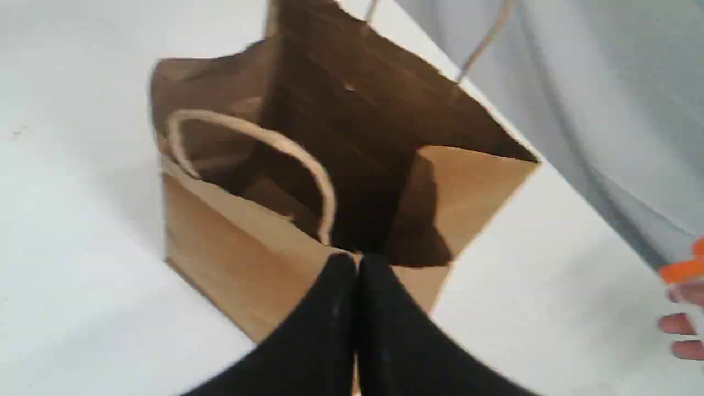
- depth reading for the spot at pixel (614, 295): 0.566 m.
- the spot at pixel (432, 209) observed depth: 0.303 m.
- the spot at pixel (109, 100) compared to the spot at pixel (282, 62), nearer: The spot at pixel (282, 62).
- the spot at pixel (221, 21) depth estimate: 0.666 m.
- depth of the spot at pixel (307, 323): 0.083 m.
- the spot at pixel (248, 15) depth estimate: 0.686 m.
